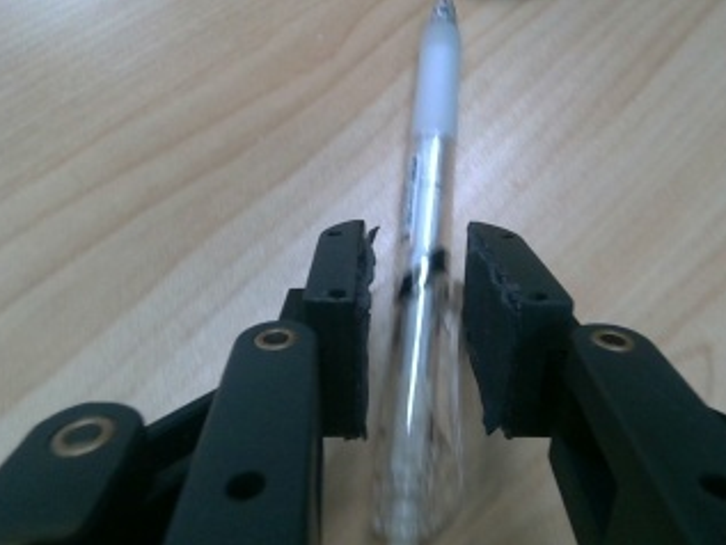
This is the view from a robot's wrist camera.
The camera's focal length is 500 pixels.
Check: the spot at pixel x=35, y=237 nearer than 50 millimetres to camera? Reply YES or NO.
NO.
Depth-wise, which is further back, the spot at pixel x=113, y=106 or the spot at pixel x=3, y=344?
The spot at pixel x=113, y=106.
Report the depth value at the spot at pixel x=127, y=122.
133 millimetres.
Please give distance of the spot at pixel x=127, y=122 from the spot at pixel x=179, y=234.
38 millimetres.
Is the spot at pixel x=179, y=234 less than 300 millimetres out from the lens? Reply YES or NO.
YES.
